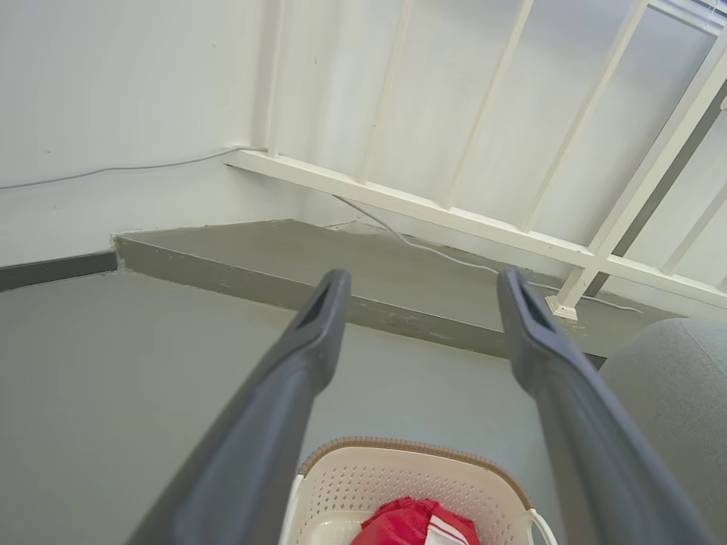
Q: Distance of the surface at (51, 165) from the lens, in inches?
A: 23.8in
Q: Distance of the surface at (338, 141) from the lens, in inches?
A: 36.2in
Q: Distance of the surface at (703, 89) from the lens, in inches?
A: 23.5in
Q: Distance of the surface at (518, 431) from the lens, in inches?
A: 26.5in
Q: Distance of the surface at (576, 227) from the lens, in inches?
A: 40.1in
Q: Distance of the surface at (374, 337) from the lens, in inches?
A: 31.1in
